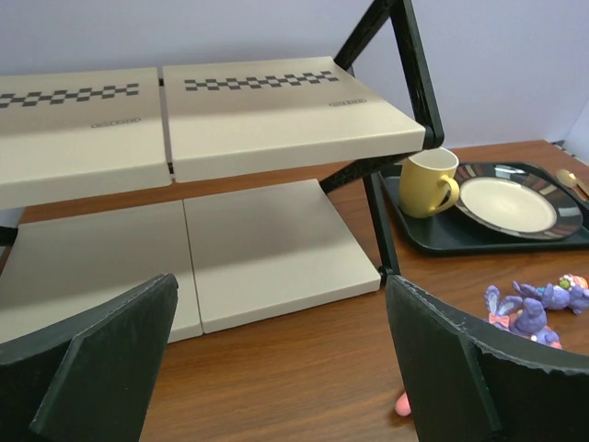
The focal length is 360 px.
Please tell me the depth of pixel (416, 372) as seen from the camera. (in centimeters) The depth of pixel (416, 372) is 11.2 centimeters.
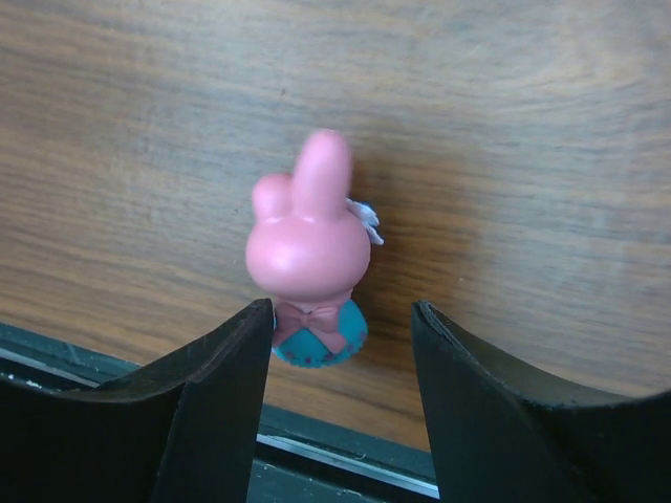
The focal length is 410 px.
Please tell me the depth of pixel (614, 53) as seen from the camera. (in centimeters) The depth of pixel (614, 53) is 13.0 centimeters.
